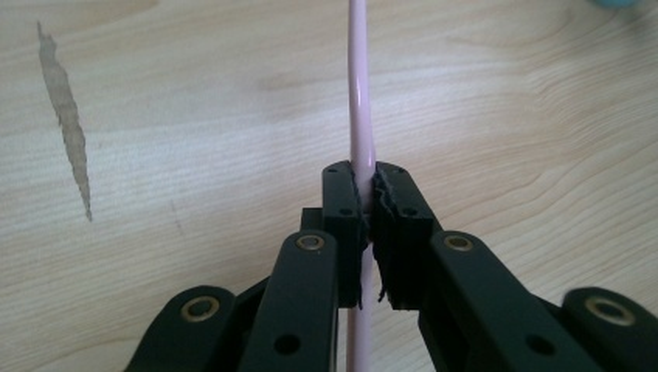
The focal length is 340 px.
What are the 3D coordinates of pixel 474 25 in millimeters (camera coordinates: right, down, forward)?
(90, -98, 204)

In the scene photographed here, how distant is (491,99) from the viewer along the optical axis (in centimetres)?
20.2

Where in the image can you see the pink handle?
(360, 117)

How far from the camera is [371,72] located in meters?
0.19

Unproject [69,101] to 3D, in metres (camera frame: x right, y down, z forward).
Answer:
(-0.117, -0.038, 0.150)

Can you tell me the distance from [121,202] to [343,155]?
0.353ft

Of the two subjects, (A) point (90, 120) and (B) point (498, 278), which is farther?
(A) point (90, 120)

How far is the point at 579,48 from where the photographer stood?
0.727 feet

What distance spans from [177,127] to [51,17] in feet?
0.24

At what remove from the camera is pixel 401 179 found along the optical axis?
9.4 centimetres

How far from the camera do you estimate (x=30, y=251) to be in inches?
5.57

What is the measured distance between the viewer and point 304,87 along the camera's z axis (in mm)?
177

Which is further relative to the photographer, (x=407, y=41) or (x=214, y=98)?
(x=407, y=41)

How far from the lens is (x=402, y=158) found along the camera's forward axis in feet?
0.61

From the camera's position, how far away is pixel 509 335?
50 mm

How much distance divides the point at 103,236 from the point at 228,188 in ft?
0.19

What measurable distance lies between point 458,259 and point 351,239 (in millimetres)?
24

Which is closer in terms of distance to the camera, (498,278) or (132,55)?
(498,278)
